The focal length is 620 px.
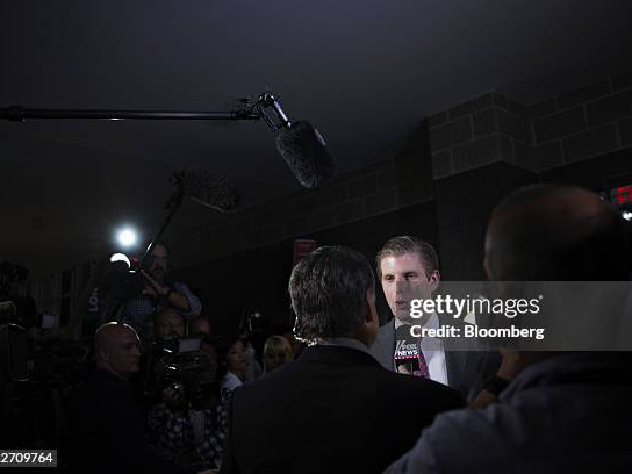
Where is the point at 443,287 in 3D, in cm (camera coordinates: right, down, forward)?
(47, 19, 230)

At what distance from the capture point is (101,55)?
10.0 ft

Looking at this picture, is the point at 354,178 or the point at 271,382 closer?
the point at 271,382

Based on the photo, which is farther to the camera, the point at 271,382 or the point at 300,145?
the point at 300,145

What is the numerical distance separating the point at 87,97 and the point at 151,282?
1109 mm

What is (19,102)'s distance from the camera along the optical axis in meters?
3.52

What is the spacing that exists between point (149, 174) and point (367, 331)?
3.91 m

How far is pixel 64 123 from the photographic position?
12.8 feet

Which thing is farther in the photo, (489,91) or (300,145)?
(489,91)

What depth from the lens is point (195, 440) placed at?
2657mm

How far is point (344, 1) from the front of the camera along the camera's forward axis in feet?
8.70

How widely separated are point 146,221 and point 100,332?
3.55m

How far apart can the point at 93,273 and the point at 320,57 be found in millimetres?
1511

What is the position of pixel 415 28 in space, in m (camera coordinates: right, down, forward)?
(0.46, -0.97, 2.87)

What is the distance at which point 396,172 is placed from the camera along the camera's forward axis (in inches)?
176

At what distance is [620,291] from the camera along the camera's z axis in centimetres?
59

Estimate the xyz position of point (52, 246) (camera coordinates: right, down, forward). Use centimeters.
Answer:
(-296, 11, 704)

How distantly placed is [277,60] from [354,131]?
1049 mm

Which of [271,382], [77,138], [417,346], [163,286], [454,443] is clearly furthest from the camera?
[77,138]

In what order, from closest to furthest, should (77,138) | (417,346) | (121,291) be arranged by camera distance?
(417,346), (121,291), (77,138)

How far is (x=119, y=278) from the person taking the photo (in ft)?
9.08

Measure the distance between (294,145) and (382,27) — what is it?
112 centimetres

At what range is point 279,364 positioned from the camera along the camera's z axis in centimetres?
355
